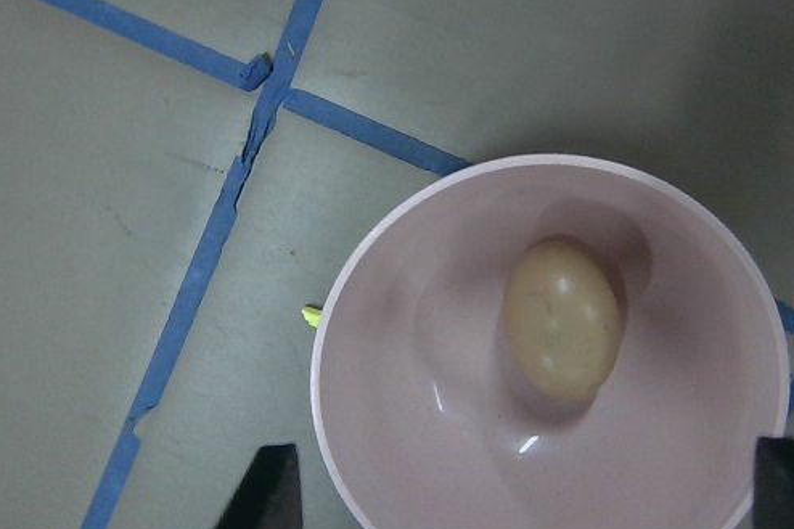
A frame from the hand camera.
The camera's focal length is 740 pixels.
Does the hand's line of travel pass the bowl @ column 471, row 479 at a distance of 40 millimetres or less?
No
Fingertips to the egg, what's the distance? [millimetres] Use a full sentence.
The Euclidean distance from the gripper fingertips to the egg is 102 millimetres.
How far into the scene is the bowl, counting from the camera? [millimetres] Use a full sentence.
Looking through the camera, the bowl is about 282 millimetres away.
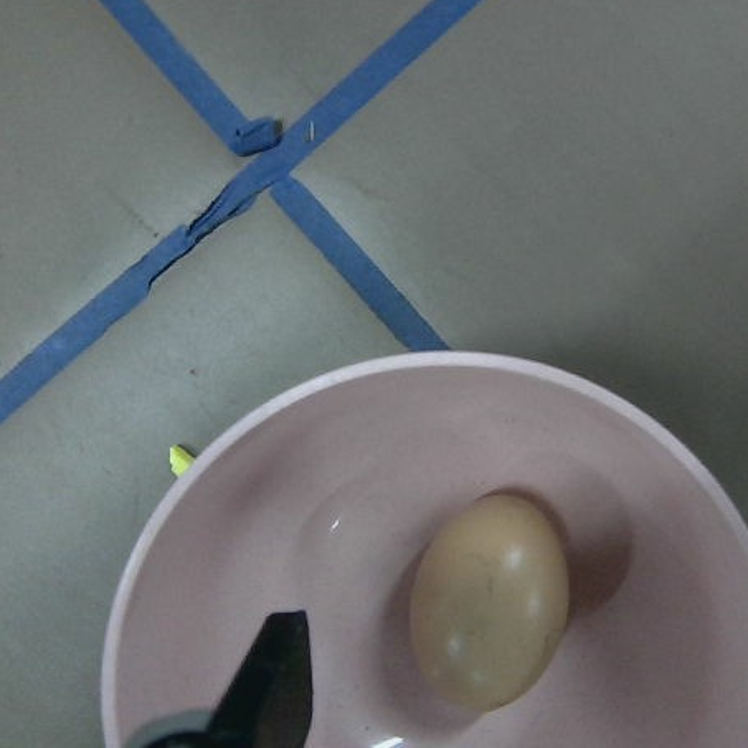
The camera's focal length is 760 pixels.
Fingertips to the egg, what's the distance? [millimetres] Use a full sentence.
The Euclidean distance from the gripper fingertips to the egg is 38 millimetres.
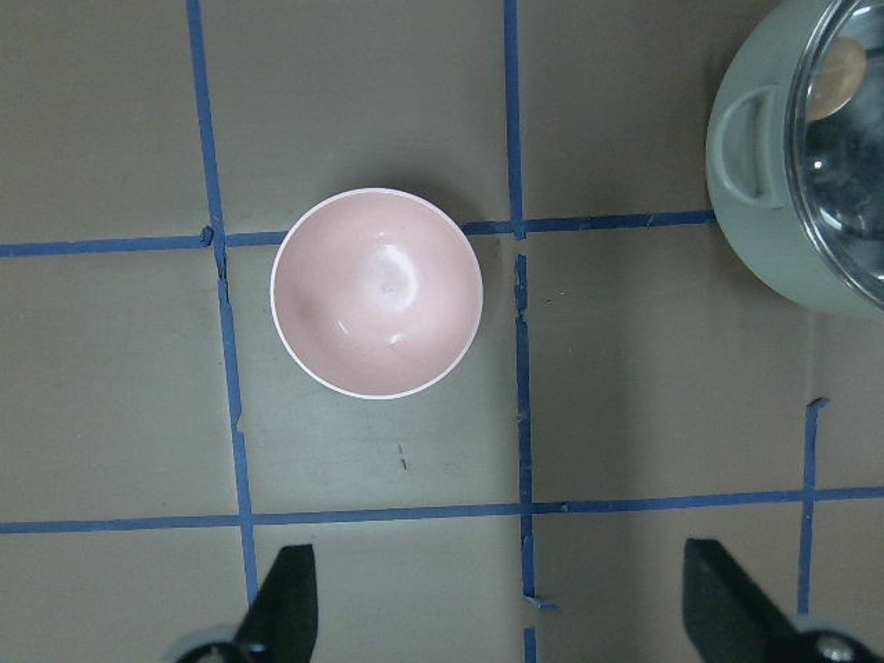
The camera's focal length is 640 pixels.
Fingertips to the bowl @ column 376, row 279, what's the distance? [millimetres] Use a full sentence.
The Euclidean distance from the gripper fingertips to the bowl @ column 376, row 279 is 367 millimetres.
